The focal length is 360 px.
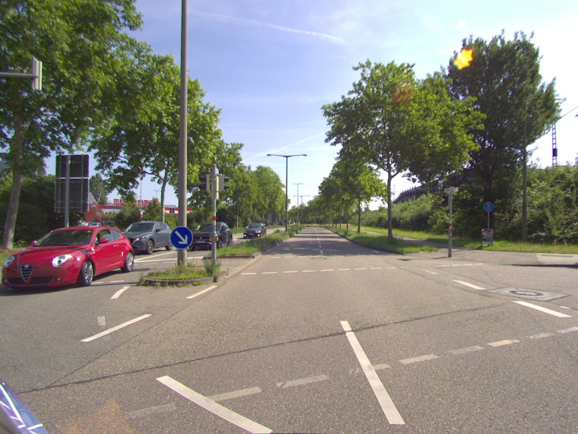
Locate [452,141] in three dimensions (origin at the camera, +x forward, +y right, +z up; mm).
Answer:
(22992, 10446, 4696)

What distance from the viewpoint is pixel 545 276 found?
11.8 m

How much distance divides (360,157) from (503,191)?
1304 cm

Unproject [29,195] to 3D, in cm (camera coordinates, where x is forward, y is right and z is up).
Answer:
(2576, -1848, 151)

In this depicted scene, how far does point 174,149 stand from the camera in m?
27.2

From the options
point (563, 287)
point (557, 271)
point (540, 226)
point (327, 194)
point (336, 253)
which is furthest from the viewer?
point (327, 194)

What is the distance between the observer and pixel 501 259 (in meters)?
16.8

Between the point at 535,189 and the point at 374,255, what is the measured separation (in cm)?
2210

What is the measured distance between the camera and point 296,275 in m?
10.8

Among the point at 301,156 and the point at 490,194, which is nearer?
the point at 490,194

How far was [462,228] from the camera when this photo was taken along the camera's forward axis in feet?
125

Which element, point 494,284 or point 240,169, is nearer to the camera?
point 494,284

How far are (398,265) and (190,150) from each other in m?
18.3

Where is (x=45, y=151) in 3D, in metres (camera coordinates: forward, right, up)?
(19.13, -12.86, 3.35)

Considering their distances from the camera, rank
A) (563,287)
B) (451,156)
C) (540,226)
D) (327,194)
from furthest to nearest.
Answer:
1. (327,194)
2. (540,226)
3. (451,156)
4. (563,287)

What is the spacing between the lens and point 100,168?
29.0m

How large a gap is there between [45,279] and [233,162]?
35525 millimetres

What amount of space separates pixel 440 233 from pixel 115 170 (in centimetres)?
3501

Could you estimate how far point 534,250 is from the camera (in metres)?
19.5

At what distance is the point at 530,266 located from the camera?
14972mm

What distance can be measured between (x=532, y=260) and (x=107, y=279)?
56.0ft

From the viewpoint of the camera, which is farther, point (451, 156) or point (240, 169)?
point (240, 169)

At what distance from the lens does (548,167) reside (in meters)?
32.5
